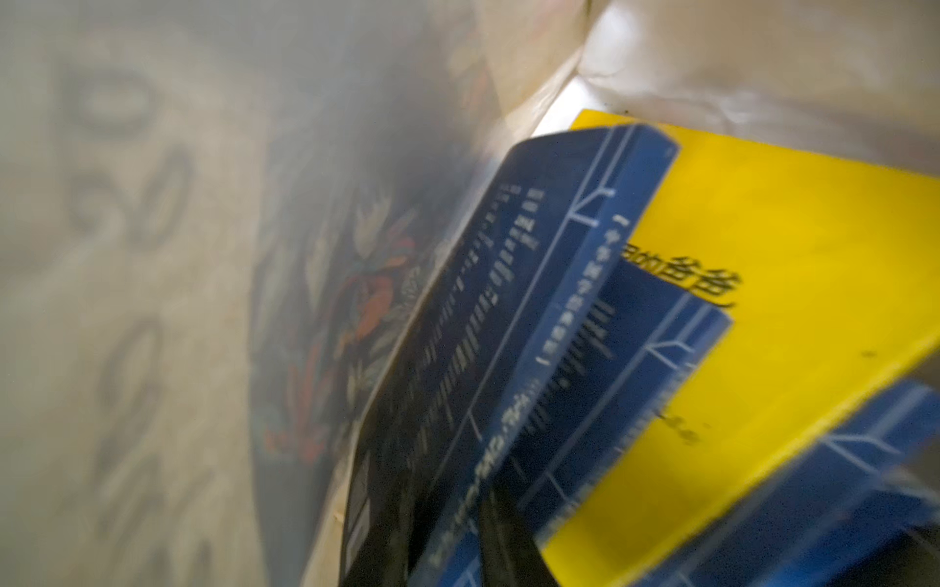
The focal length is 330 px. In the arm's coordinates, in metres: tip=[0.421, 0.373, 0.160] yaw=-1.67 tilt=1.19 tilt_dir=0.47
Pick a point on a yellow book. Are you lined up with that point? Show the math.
Yellow book: at (788, 305)
Spot straight below the gripper: (456, 483)
Gap right in the picture ≈ 0.075 m
Gap up in the picture ≈ 0.043 m
Picture right, in the arm's axes = (cos(yaw), sin(yaw)) = (cos(-1.67), sin(-1.67)) = (-0.099, -0.995)
Picture up, in the arm's axes = (-sin(yaw), cos(yaw)) = (0.995, -0.099)
Move = gap right × picture right + gap up × picture up = 0.075 × (-0.099, -0.995) + 0.043 × (0.995, -0.099) = (0.035, -0.079) m
New position = tip + move = (0.421, 0.373) + (0.035, -0.079) = (0.456, 0.294) m
Distance to move = √(0.035² + (-0.079)²) = 0.086 m
Lined up (within 0.02 m)? 0.086 ≥ 0.02, so no
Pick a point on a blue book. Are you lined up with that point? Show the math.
Blue book: at (560, 330)
Spot straight below the gripper: (456, 483)
Gap right in the picture ≈ 0.039 m
Gap up in the picture ≈ 0.034 m
Picture right, in the arm's axes = (cos(yaw), sin(yaw)) = (cos(-1.67), sin(-1.67)) = (-0.099, -0.995)
Picture up, in the arm's axes = (-sin(yaw), cos(yaw)) = (0.995, -0.099)
Move = gap right × picture right + gap up × picture up = 0.039 × (-0.099, -0.995) + 0.034 × (0.995, -0.099) = (0.030, -0.042) m
New position = tip + move = (0.421, 0.373) + (0.030, -0.042) = (0.451, 0.331) m
Distance to move = √(0.030² + (-0.042)²) = 0.052 m
Lined up (within 0.02 m)? 0.052 ≥ 0.02, so no
